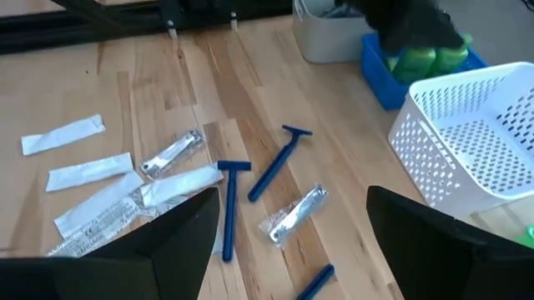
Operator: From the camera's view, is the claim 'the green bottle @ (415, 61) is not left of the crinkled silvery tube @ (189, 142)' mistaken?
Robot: No
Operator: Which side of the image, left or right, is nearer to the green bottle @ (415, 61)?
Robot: Right
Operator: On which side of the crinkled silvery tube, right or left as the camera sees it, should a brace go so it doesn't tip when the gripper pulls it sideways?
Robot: Right
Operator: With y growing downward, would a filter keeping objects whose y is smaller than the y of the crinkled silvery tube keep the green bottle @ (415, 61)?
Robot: Yes
